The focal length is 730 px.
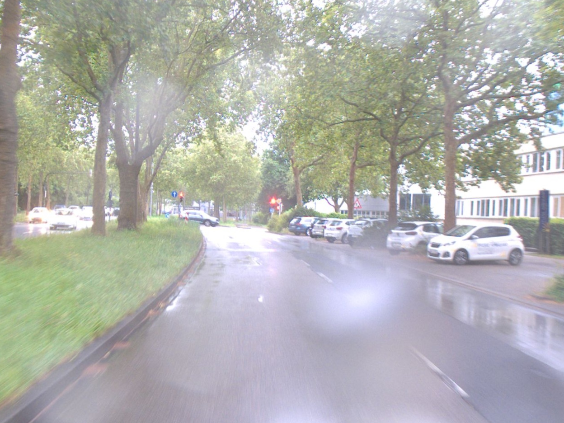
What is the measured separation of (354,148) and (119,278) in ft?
124

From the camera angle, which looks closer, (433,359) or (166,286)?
(433,359)

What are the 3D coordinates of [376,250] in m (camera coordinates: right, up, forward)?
(4.09, -1.58, 31.48)

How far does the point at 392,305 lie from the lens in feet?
41.6

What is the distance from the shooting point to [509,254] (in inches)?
1056

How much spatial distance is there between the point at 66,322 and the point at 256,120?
171 feet

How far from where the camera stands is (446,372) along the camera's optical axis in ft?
24.3

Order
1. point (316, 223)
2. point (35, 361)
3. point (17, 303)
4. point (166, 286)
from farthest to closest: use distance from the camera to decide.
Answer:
point (316, 223)
point (166, 286)
point (17, 303)
point (35, 361)

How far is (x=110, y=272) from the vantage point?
12.7 meters

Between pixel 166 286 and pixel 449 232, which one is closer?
pixel 166 286

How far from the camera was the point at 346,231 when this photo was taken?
44.8 m

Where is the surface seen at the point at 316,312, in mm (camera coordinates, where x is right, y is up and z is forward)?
(542, -1526, 11509)

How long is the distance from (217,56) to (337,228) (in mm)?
12629

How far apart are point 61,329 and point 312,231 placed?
4744cm

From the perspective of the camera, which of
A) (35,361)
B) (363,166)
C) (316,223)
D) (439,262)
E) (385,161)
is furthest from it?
(363,166)

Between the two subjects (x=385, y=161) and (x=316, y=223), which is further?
(x=316, y=223)

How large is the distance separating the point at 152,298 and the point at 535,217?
33.7 m

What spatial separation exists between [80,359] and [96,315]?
178 centimetres

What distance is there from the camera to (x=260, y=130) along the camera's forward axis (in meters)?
65.0

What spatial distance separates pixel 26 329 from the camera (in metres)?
7.68

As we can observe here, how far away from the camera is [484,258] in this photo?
27.0m

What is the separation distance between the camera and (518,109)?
33.6 m

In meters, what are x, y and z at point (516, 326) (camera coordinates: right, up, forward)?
(3.45, -1.62, 10.67)
